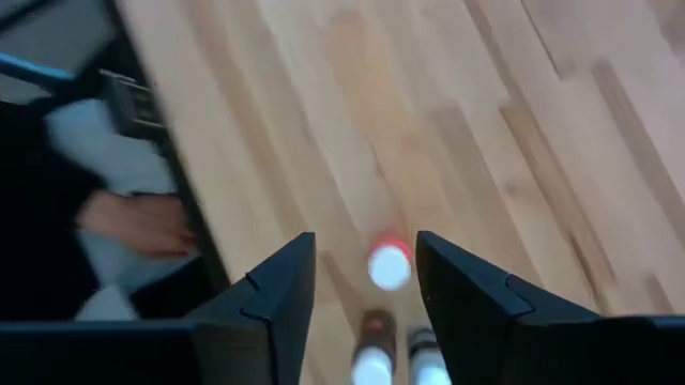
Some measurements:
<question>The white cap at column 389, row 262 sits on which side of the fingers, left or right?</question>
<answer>right</answer>
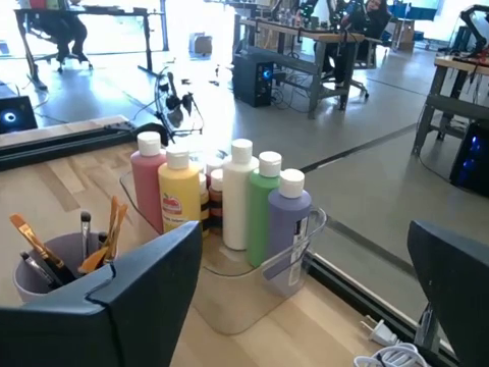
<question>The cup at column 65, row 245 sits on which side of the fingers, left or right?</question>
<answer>left</answer>
